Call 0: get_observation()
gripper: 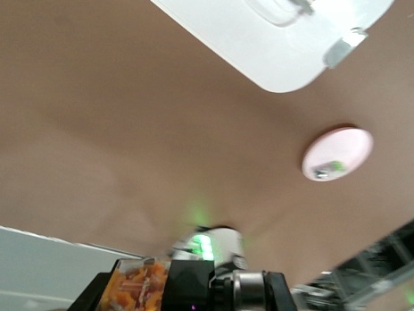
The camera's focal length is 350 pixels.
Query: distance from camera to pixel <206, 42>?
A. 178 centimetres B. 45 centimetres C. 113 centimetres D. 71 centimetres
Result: B. 45 centimetres
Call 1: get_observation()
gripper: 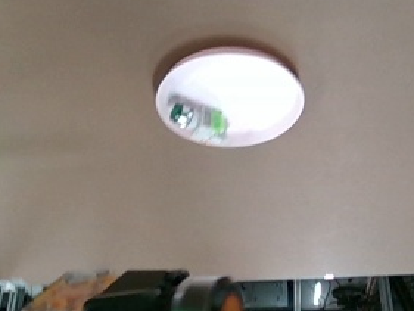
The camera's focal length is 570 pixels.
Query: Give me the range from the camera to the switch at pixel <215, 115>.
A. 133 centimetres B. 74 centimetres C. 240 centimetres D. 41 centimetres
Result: B. 74 centimetres
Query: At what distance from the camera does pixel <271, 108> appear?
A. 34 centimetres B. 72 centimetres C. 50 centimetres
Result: B. 72 centimetres
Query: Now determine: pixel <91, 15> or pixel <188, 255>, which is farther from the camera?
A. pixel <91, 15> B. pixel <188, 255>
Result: B. pixel <188, 255>
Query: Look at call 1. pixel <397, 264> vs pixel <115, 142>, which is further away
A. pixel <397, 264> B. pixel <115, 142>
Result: A. pixel <397, 264>
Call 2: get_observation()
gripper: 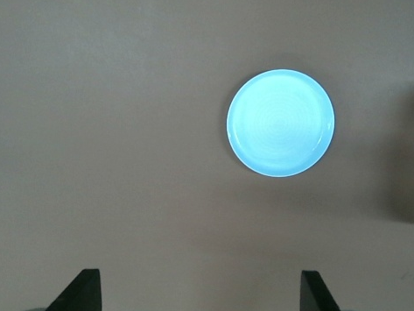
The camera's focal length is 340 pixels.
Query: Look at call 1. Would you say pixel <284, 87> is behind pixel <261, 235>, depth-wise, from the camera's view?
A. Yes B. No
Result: B. No
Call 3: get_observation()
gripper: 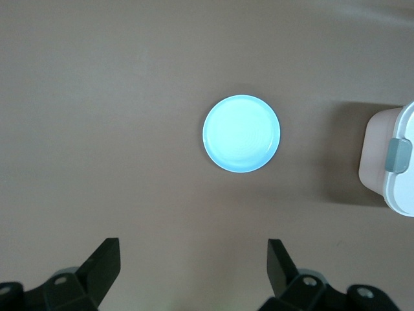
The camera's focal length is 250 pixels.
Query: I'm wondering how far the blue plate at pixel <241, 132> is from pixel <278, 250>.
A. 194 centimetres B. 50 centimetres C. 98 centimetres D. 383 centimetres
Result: B. 50 centimetres
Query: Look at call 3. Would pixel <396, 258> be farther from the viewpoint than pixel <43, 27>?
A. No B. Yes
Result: B. Yes
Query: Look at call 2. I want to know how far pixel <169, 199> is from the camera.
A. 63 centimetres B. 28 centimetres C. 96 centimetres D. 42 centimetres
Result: A. 63 centimetres
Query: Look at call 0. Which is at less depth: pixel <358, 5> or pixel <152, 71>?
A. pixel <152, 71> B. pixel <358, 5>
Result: B. pixel <358, 5>
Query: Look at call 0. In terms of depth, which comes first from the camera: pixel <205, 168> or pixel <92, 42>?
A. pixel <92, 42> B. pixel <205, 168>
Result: A. pixel <92, 42>
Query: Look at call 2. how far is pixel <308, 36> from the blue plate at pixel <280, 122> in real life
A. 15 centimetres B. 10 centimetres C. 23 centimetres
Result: A. 15 centimetres
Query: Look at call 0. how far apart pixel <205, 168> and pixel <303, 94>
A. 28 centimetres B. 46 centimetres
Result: A. 28 centimetres
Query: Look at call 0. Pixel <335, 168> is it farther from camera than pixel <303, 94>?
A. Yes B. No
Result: A. Yes
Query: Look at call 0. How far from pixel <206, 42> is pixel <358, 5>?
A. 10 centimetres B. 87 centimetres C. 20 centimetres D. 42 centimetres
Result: C. 20 centimetres
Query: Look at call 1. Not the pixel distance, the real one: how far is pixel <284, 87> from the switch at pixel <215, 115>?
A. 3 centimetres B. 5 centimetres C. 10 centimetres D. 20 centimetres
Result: C. 10 centimetres
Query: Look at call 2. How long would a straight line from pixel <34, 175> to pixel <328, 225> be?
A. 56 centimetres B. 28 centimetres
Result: A. 56 centimetres
